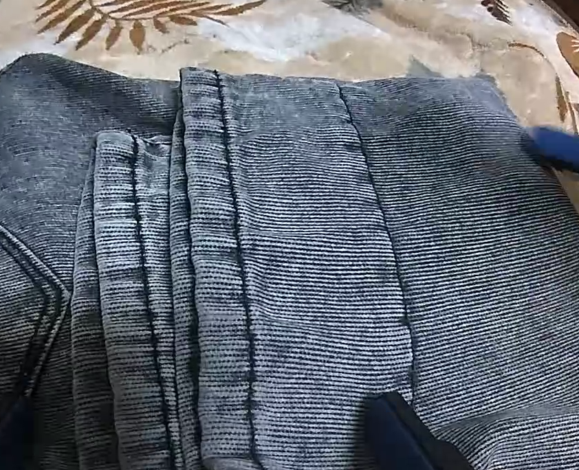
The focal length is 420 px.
**Question:** I'd like the distance from the camera to the pants at column 129, row 288. Report lengths in millimeters.
**Answer:** 111

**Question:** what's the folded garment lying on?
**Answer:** a beige fabric with a brown leaf print

**Question:** Depth estimate for the surface at column 105, row 243, please. Report lengths in millimeters.
**Answer:** 118

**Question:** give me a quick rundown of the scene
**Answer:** A folded grey-blue denim-look garment with fine ribbed lines and dark seams fills most of the view. It's on a cream and beige fabric printed with brown leaves. Dark blue and black gripper parts show at the edges of the frame.

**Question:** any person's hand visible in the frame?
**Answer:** No, there's no hand in view.

